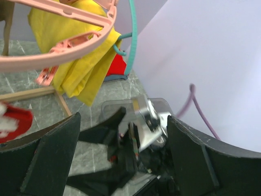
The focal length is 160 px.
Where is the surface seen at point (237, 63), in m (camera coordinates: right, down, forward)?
(0.437, -0.145, 0.644)

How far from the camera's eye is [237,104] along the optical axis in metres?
0.667

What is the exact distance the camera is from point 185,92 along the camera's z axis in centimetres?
81.5

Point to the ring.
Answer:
(49, 60)

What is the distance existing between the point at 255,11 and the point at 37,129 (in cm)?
86.3

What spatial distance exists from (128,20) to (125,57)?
0.794 ft

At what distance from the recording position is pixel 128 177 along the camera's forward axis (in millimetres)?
216

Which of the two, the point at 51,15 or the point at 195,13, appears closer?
the point at 51,15

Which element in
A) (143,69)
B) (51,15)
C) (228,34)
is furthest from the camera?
(143,69)

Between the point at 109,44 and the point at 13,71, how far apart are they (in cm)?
17.8

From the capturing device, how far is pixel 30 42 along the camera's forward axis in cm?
64.0

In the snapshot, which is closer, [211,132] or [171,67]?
[211,132]

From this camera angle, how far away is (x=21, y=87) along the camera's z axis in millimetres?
533

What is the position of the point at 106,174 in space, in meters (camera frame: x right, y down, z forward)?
(-0.034, 0.109, 0.230)

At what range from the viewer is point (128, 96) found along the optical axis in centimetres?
83.4

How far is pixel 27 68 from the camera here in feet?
0.481

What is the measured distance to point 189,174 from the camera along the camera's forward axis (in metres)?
0.094

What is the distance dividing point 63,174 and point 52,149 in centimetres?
2.9
